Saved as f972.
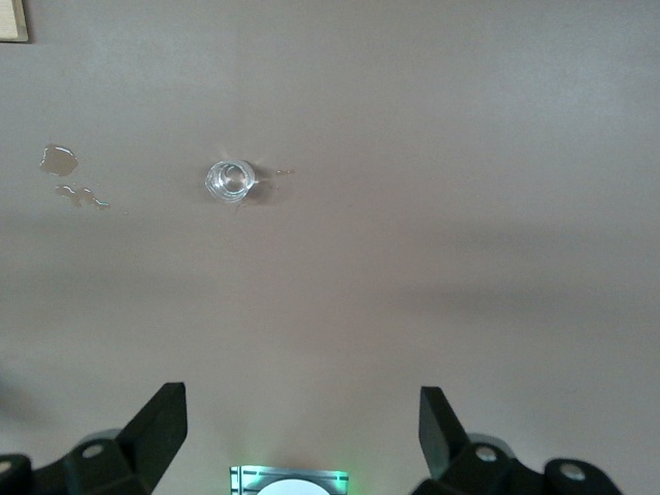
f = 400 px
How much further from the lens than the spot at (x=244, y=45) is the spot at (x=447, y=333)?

About 0.108 m

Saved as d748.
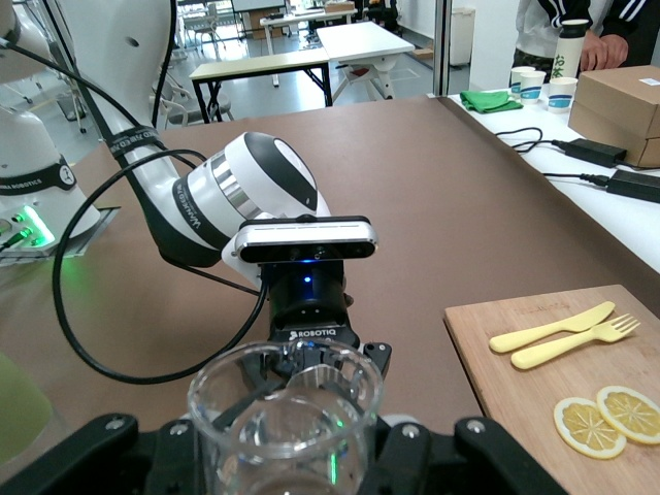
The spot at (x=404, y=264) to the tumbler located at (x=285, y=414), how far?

About 0.513 m

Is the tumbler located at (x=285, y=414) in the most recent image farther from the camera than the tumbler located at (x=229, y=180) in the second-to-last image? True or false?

False

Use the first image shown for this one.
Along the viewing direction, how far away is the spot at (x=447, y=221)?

About 0.534 m

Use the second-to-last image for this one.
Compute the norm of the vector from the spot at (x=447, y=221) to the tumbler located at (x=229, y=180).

About 0.293 m

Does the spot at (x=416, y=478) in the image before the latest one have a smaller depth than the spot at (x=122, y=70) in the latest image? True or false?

False

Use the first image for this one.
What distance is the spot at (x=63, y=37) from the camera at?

About 0.475 m

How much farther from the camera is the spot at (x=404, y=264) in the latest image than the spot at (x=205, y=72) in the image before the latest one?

0.146 m

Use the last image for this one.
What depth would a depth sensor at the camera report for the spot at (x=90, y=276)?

About 0.691 m

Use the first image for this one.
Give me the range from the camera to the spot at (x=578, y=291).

About 0.561 m

